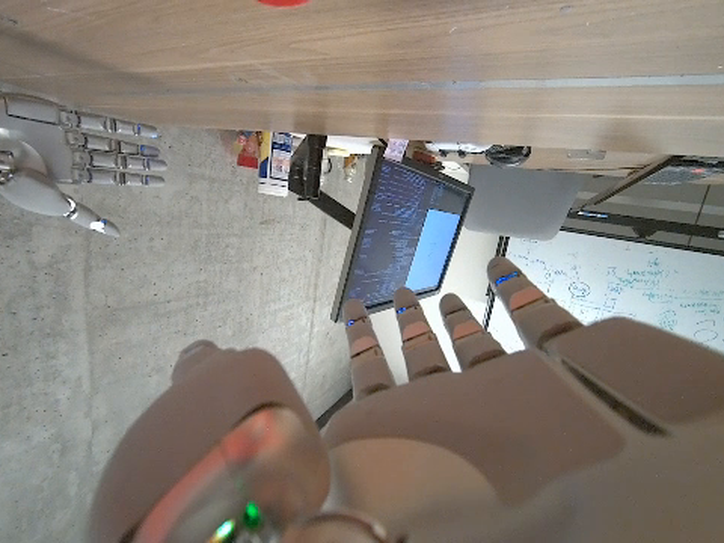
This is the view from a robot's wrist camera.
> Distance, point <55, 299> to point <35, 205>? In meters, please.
0.600 meters
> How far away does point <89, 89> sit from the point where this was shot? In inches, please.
24.1 inches
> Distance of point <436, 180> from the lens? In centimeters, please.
93.9 centimeters
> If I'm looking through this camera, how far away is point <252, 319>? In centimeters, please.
149.5 centimeters
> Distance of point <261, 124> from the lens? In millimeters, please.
699 millimeters
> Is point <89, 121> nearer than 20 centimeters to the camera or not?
no
